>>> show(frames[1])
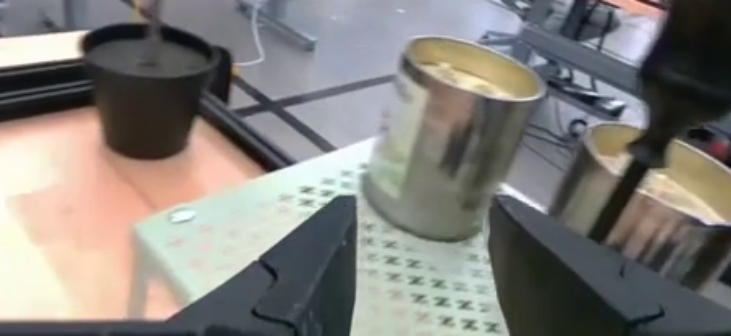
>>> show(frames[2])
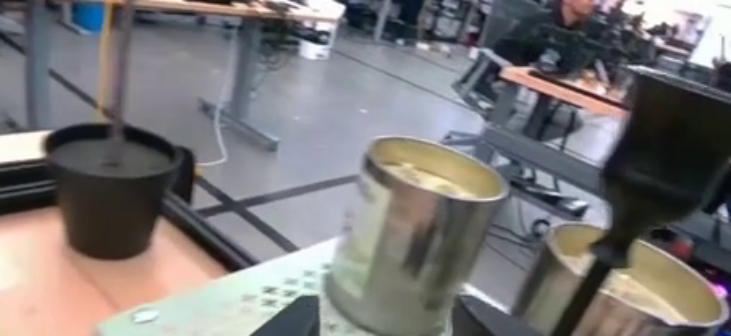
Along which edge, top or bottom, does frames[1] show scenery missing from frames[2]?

Bottom

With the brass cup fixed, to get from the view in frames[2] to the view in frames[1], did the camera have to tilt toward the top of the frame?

No

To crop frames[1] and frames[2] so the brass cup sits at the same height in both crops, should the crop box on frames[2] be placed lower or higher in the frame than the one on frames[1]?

Lower

